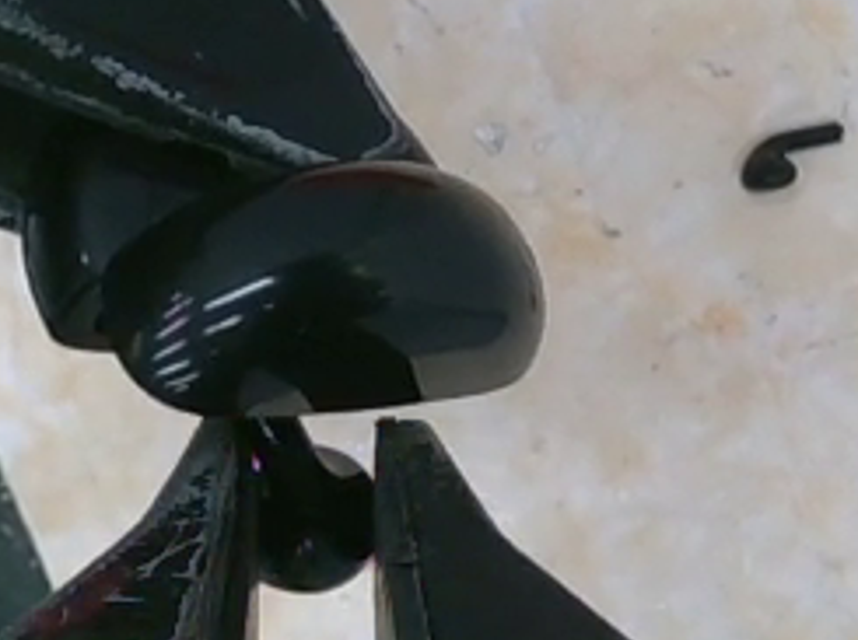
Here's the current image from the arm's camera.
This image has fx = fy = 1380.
[request] To grasp the earbud at x=344, y=288, what opening width is needed?
1) 4 centimetres
2) 2 centimetres
3) 7 centimetres
4) 1 centimetre
[reply] 2) 2 centimetres
[request] Sanity check: how long is the earbud at x=344, y=288 really?
1) 2 centimetres
2) 3 centimetres
3) 4 centimetres
[reply] 3) 4 centimetres
[request] I want to know how far the earbud at x=344, y=288 is from the camera.
1) 12 centimetres
2) 1 centimetre
3) 6 centimetres
4) 3 centimetres
[reply] 1) 12 centimetres
